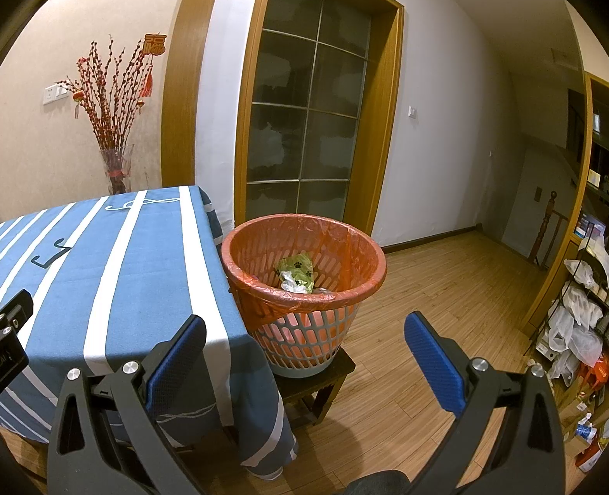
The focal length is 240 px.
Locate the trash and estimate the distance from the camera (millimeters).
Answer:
(295, 272), 546 millimeters

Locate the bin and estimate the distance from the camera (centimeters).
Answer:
(245,262), 46.5 centimeters

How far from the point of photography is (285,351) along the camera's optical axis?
1.272 feet

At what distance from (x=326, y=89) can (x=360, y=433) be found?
1.911 m

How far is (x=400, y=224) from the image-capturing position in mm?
1958

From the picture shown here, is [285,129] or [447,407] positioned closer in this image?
[447,407]

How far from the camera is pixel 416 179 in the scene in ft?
5.916

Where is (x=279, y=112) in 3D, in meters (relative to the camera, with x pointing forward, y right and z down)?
(1.318, -0.156, -0.841)

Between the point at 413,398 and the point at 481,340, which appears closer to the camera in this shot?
the point at 413,398

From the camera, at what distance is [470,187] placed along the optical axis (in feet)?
7.852

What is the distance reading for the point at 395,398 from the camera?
84.7 centimetres

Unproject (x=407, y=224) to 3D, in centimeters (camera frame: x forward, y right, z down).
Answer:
(201.2, 92.2, -20.6)

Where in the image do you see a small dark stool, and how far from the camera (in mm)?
(341, 369), 497 mm

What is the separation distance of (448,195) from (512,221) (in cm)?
209.6

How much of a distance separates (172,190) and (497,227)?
4.483m

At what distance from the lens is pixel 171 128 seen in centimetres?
83.7

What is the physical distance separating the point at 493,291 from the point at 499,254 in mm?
1239

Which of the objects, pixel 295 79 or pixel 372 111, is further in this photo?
pixel 372 111

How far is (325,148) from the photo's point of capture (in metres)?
1.592

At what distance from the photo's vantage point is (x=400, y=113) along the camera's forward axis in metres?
1.415
